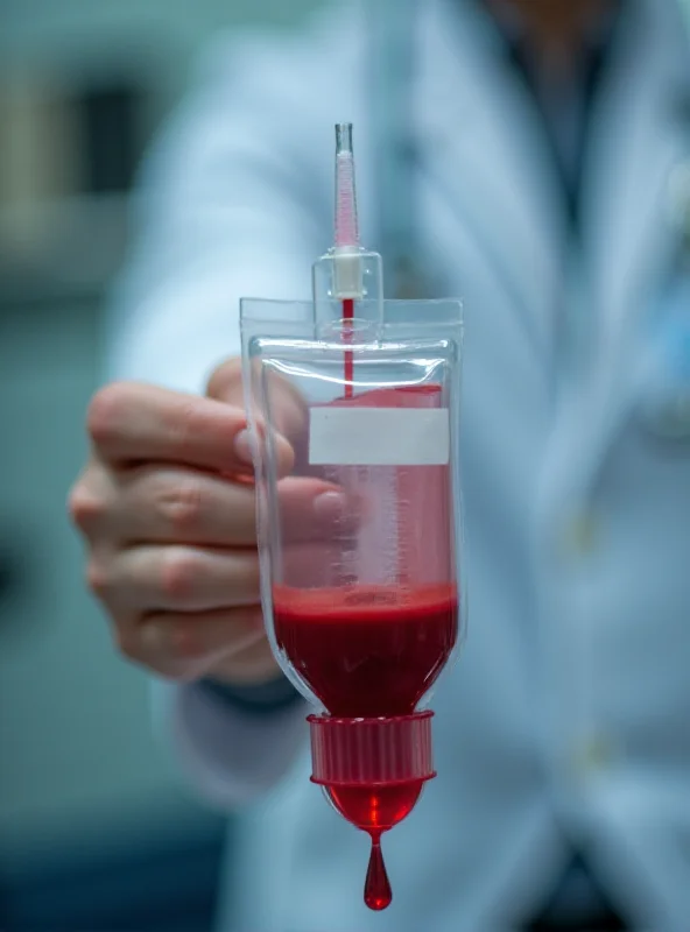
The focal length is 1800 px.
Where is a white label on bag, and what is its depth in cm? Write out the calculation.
Pixel: (379, 437)
Edges: (309, 437), (449, 437)
Span in pixels = 449 - 309 = 140 px
Actual span ≈ 4.6 cm
Distance = focal length * actual span / span in pixels = 1800 * 4.6 / 140 = 59.1 cm
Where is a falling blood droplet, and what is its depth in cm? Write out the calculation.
Pixel: (377, 880)
Edges: (375, 838), (378, 910)
Span in pixels = sqrt((378 - 375)^2 + (910 - 838)^2) = 72 px
Actual span ≈ 2.4 cm
Distance = focal length * actual span / span in pixels = 1800 * 2.4 / 72 = 60.0 cm
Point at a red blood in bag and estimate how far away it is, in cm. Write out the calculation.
Pixel: (366, 643)
Edges: (277, 641), (452, 648)
Span in pixels = sqrt((452 - 277)^2 + (648 - 641)^2) = 175 px
Actual span ≈ 5.8 cm
Distance = focal length * actual span / span in pixels = 1800 * 5.8 / 175 = 59.7 cm
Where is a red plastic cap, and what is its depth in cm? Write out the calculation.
Pixel: (371, 749)
Edges: (311, 752), (430, 747)
Span in pixels = sqrt((430 - 311)^2 + (752 - 747)^2) = 119 px
Actual span ≈ 4.0 cm
Distance = focal length * actual span / span in pixels = 1800 * 4.0 / 119 = 60.5 cm
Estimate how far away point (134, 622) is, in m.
0.786
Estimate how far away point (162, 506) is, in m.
0.748
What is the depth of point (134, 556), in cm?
77.0
